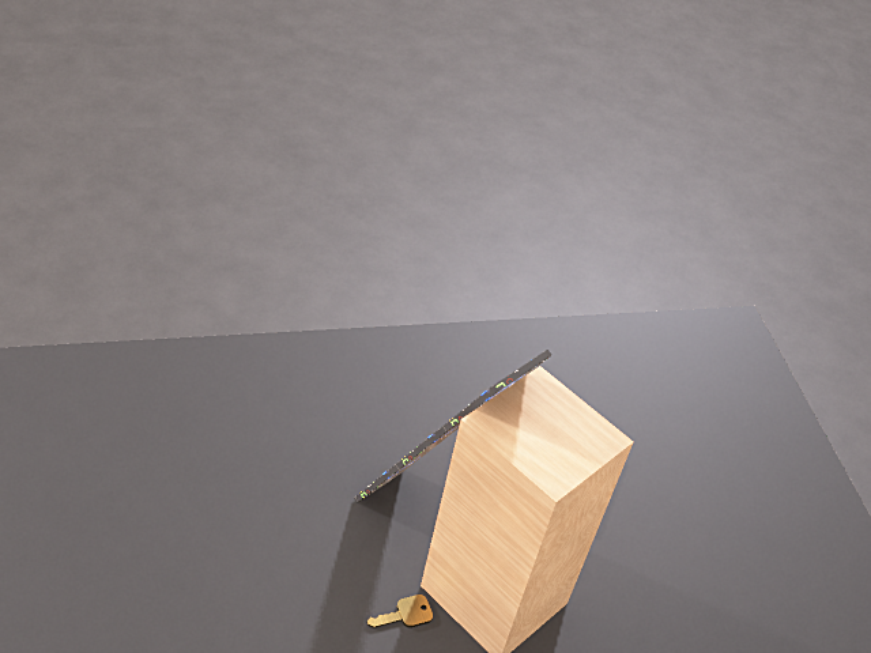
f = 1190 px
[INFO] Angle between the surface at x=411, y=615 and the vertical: 89°
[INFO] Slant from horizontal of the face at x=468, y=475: 90°
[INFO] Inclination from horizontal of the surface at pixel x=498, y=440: 1°
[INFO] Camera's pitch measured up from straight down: 45°
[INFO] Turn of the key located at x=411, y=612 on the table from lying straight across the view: 21°
